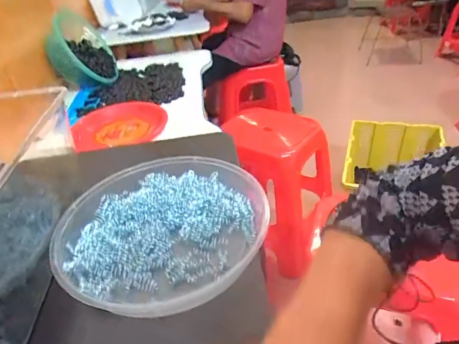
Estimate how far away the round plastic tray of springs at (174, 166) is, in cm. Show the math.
Opposite edges: (51, 236), (264, 236)
Real size ≈ 24.7 cm
Size in pixels = 264 − 51 = 213 px
Focal length ≈ 360 px
Depth = focal length × real size / size in pixels = 360 × 24.7 / 213 = 41.7 cm
